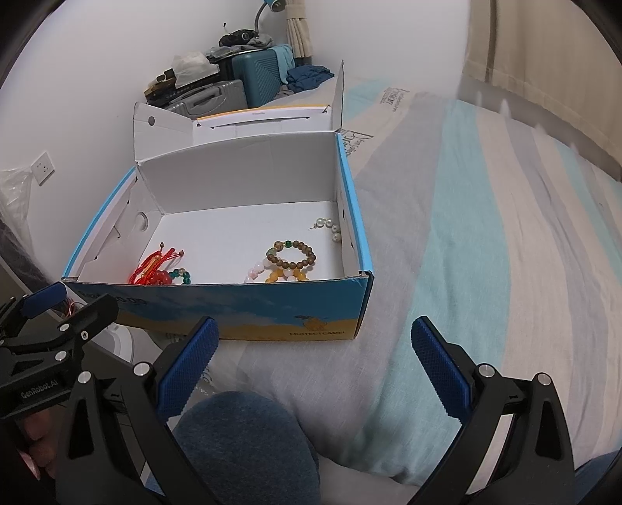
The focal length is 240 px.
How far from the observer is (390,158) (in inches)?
19.17

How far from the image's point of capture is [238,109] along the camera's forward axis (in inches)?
34.13

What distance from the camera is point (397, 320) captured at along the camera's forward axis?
0.816 ft

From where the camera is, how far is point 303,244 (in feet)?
1.027

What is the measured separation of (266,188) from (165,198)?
19.3cm

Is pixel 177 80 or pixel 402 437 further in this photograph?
pixel 177 80

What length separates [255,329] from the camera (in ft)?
0.687

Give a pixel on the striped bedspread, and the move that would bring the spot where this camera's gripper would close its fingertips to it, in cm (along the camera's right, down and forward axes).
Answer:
[485,217], offset (30.1, -10.1, 22.3)

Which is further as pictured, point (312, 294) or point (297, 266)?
point (297, 266)

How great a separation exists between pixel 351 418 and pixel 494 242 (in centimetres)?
33.0

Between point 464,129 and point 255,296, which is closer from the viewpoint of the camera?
point 255,296

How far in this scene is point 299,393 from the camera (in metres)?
0.207

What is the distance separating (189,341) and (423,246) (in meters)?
0.307

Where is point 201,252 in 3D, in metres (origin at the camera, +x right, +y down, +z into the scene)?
(-0.172, -0.001, 0.322)

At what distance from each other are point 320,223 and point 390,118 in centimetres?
59.4

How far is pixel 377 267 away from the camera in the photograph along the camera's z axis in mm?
295

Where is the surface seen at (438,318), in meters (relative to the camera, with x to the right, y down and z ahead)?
(0.140, 0.076, 0.246)

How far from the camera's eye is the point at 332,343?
0.776 feet
